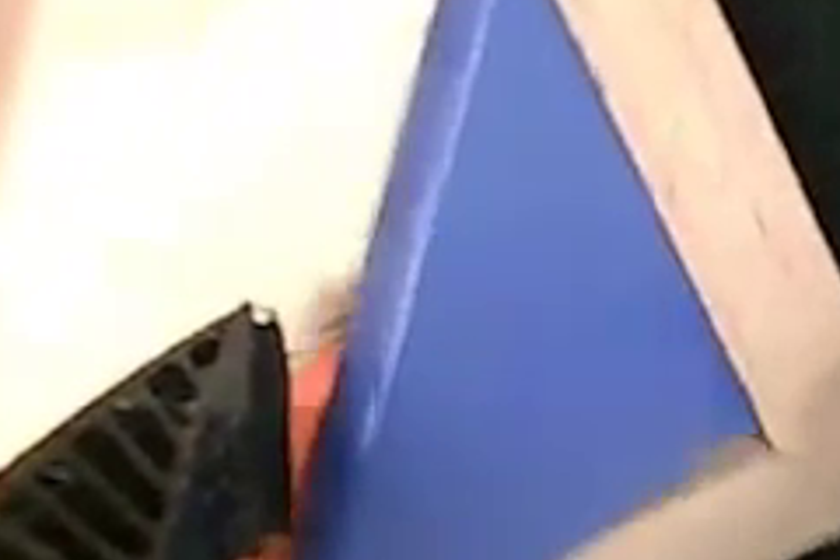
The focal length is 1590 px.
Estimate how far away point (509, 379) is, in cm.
12.7
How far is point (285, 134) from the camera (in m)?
0.126
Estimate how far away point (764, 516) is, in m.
0.137
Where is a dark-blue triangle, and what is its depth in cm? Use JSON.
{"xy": [537, 376], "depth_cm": 12.7}
